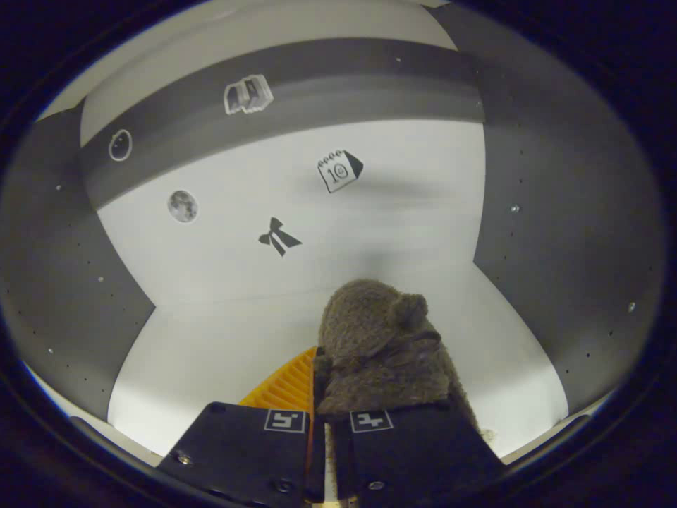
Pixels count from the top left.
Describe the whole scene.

A wide-angle view shows a gripper with two dark jaws in front of a fuzzy brown object and a ridged yellow-orange item. Behind them is a white and grey enclosure with small black-and-white pictures on its back wall, including a moon, a bow and a calendar page.

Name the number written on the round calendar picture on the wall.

It's 10, but the calendar isn't round; it's roughly square.

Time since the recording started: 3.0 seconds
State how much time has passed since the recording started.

3.0 seconds have passed since the recording started.

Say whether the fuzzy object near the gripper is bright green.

No, the fuzzy object is brown.

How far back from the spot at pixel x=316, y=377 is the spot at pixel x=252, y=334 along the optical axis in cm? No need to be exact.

Estimated 13 cm.

